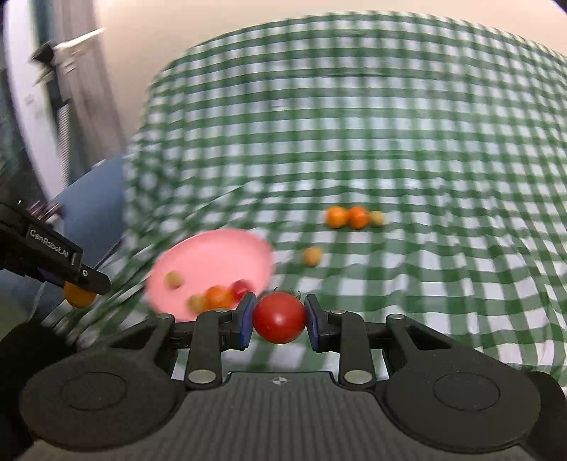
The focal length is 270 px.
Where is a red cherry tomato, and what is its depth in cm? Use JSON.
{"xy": [278, 317], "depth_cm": 12.0}
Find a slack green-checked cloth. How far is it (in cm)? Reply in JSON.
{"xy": [432, 122], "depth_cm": 52.9}
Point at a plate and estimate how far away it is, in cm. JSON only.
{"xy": [221, 256], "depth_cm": 42.5}
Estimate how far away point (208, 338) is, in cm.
7.7
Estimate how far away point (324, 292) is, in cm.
34.0
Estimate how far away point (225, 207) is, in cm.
56.0
